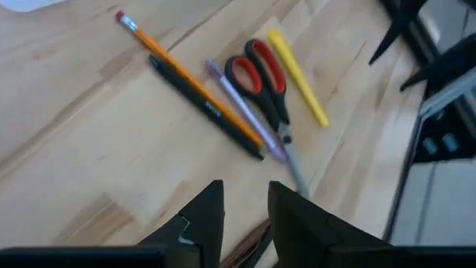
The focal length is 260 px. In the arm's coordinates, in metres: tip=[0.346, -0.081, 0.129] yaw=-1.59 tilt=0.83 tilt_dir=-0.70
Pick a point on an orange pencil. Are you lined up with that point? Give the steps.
Orange pencil: pixel (180, 68)
Spot straight below the gripper: (146, 203)
Error right in the picture ≈ 0.018 m
Error up in the picture ≈ 0.123 m
Picture right, in the arm's axes = (cos(yaw), sin(yaw)) = (cos(-1.59), sin(-1.59)) = (-0.019, -1.000)
Picture up, in the arm's axes = (-sin(yaw), cos(yaw)) = (1.000, -0.019)
Move = error right · picture right + error up · picture up = 0.018 · (-0.019, -1.000) + 0.123 · (1.000, -0.019) = (0.123, -0.020) m
Goal = tip + move = (0.346, -0.081) + (0.123, -0.020) = (0.469, -0.101) m
Distance to move = √(0.123² + (-0.020)²) = 0.125 m
Lined up (within 0.02 m)? 0.125 ≥ 0.02, so no
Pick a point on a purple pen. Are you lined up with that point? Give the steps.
Purple pen: pixel (243, 112)
Spot straight below the gripper: (146, 203)
Error right in the picture ≈ 0.092 m
Error up in the picture ≈ 0.096 m
Picture right, in the arm's axes = (cos(yaw), sin(yaw)) = (cos(-1.59), sin(-1.59)) = (-0.019, -1.000)
Picture up, in the arm's axes = (-sin(yaw), cos(yaw)) = (1.000, -0.019)
Move = error right · picture right + error up · picture up = 0.092 · (-0.019, -1.000) + 0.096 · (1.000, -0.019) = (0.094, -0.094) m
Goal = tip + move = (0.346, -0.081) + (0.094, -0.094) = (0.440, -0.175) m
Distance to move = √(0.094² + (-0.094)²) = 0.133 m
Lined up (within 0.02 m)? 0.133 ≥ 0.02, so no
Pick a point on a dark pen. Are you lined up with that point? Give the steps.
Dark pen: pixel (204, 104)
Spot straight below the gripper: (146, 203)
Error right in the picture ≈ 0.044 m
Error up in the picture ≈ 0.093 m
Picture right, in the arm's axes = (cos(yaw), sin(yaw)) = (cos(-1.59), sin(-1.59)) = (-0.019, -1.000)
Picture up, in the arm's axes = (-sin(yaw), cos(yaw)) = (1.000, -0.019)
Move = error right · picture right + error up · picture up = 0.044 · (-0.019, -1.000) + 0.093 · (1.000, -0.019) = (0.092, -0.046) m
Goal = tip + move = (0.346, -0.081) + (0.092, -0.046) = (0.438, -0.127) m
Distance to move = √(0.092² + (-0.046)²) = 0.103 m
Lined up (within 0.02 m)? 0.103 ≥ 0.02, so no
